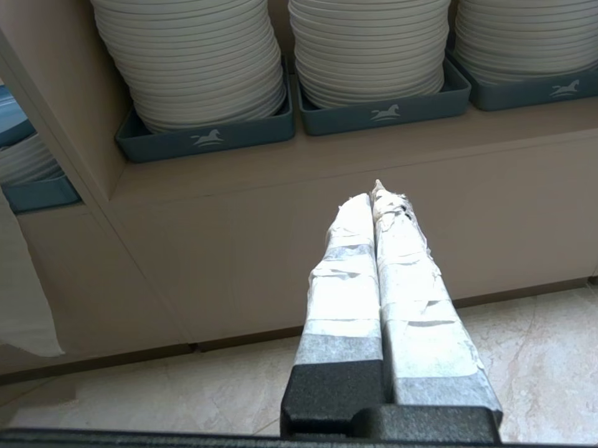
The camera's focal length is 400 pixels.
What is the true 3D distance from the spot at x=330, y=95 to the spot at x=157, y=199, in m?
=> Close to 0.286 metres.
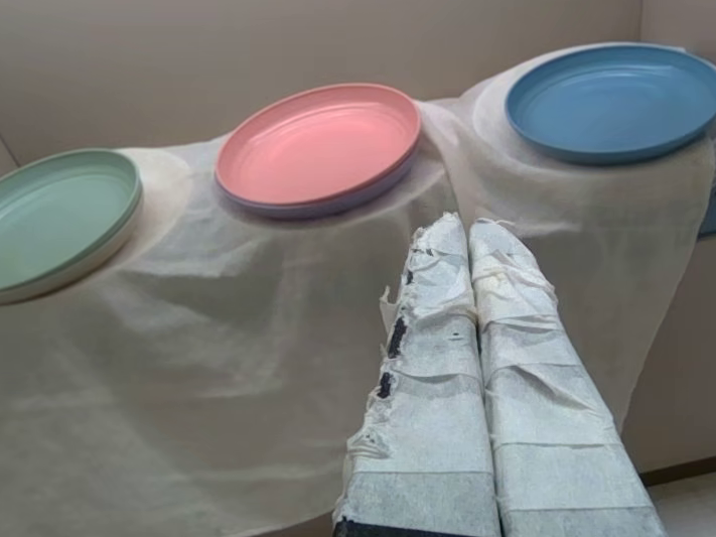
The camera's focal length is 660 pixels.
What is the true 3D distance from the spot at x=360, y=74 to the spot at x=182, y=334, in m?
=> Close to 0.423 metres.
